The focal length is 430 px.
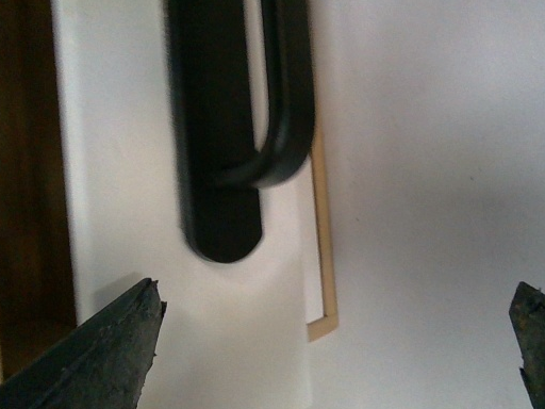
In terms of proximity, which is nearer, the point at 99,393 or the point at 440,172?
the point at 99,393

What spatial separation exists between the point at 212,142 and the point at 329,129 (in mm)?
179

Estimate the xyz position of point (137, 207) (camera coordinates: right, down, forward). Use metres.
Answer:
(-0.035, 0.001, 0.112)

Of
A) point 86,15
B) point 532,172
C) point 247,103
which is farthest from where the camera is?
point 532,172

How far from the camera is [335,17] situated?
0.913ft

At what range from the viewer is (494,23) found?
0.21 meters

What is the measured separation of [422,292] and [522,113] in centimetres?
11.2

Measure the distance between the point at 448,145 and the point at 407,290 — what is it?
0.09 meters

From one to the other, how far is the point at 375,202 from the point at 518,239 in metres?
0.09

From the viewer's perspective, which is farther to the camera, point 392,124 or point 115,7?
point 392,124

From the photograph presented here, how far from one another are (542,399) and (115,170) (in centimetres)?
11.1

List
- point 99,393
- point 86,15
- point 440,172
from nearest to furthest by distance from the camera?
point 99,393 → point 86,15 → point 440,172

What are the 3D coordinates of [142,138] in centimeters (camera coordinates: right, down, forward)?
(-3.4, -1.7, 11.4)

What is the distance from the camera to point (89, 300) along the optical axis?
0.10m

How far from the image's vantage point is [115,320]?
8.2 cm

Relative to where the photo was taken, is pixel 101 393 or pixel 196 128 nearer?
pixel 101 393

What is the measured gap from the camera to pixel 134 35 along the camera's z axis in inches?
4.49

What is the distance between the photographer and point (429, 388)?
24.7cm

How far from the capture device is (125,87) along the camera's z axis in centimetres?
11.2

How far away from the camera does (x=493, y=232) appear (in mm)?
220

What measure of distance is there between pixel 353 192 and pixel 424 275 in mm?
69

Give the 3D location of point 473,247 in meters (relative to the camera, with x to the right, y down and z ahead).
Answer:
(0.110, 0.024, 0.227)

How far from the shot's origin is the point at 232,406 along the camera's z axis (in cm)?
12.9
